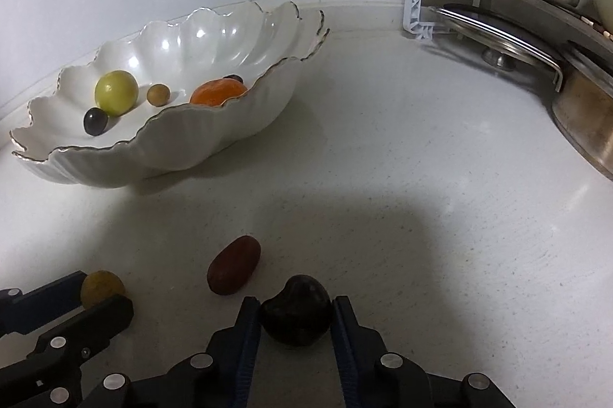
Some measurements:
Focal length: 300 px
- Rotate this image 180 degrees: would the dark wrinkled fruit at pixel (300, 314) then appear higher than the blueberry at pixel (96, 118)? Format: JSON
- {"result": "yes"}
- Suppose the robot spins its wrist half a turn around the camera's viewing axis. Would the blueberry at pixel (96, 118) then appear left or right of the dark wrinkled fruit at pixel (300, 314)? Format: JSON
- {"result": "right"}
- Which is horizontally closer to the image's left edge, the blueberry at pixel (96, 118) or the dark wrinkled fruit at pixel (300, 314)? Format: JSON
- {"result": "the blueberry"}
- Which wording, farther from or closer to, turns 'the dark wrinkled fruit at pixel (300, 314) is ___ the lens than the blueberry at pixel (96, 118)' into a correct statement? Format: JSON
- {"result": "closer to"}
